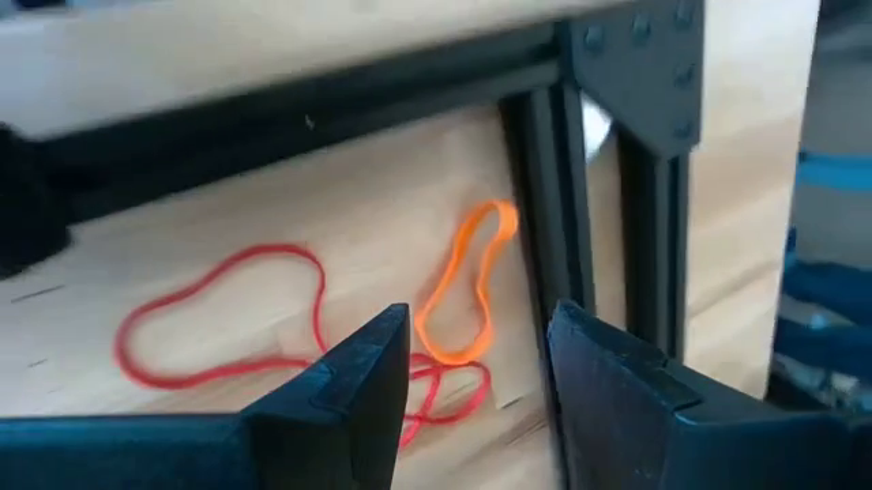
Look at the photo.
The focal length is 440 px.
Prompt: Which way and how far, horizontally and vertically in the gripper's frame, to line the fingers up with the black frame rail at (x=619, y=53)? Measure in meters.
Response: right: 0.048 metres and up: 0.064 metres

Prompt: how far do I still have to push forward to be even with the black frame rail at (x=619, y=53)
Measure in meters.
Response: approximately 0.065 metres

